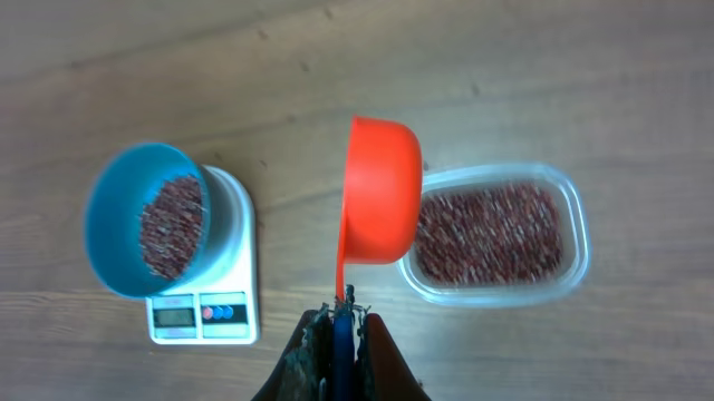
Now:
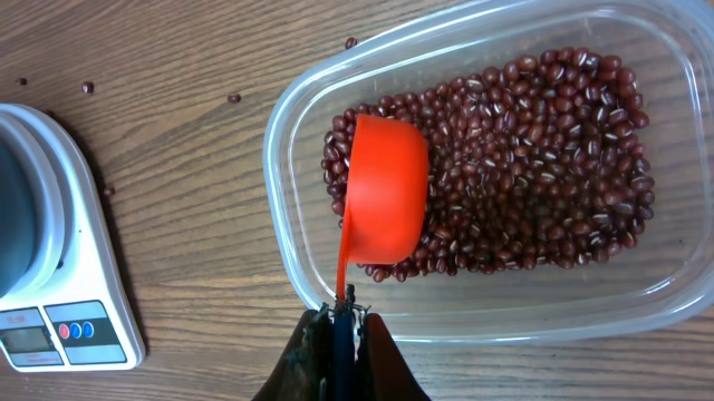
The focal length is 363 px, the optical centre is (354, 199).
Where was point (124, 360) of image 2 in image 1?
[247, 336]
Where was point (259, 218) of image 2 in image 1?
hidden
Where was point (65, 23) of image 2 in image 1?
[256, 129]
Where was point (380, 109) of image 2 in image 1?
[443, 200]
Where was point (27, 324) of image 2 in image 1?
[180, 306]
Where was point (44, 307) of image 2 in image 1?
[199, 295]
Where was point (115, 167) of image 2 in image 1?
[268, 212]
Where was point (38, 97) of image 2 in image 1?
[228, 166]
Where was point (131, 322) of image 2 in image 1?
[256, 311]
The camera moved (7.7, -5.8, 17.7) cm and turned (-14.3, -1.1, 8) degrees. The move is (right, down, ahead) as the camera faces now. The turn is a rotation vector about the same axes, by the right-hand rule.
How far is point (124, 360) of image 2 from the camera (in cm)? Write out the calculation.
Same point in image 1: (247, 336)
Lens distortion: small
Without the rotation = (247, 336) rotated by (14.3, 1.1, -8) degrees = (274, 251)
Shift in x = 274 − 124 = 150 px
Pixels from centre = 274 − 354 = -80 px
Depth = (focal length × move right − pixels from centre × move ahead) ÷ shift = (363 × 7.7 − (-80) × 17.7) ÷ 150 = (2795.1 − (-1416)) ÷ 150 = 4211.1 ÷ 150 = 28.1 cm
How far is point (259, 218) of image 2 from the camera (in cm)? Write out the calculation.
Same point in image 1: hidden, so can't triangulate
Depth ≈ 24.0 cm
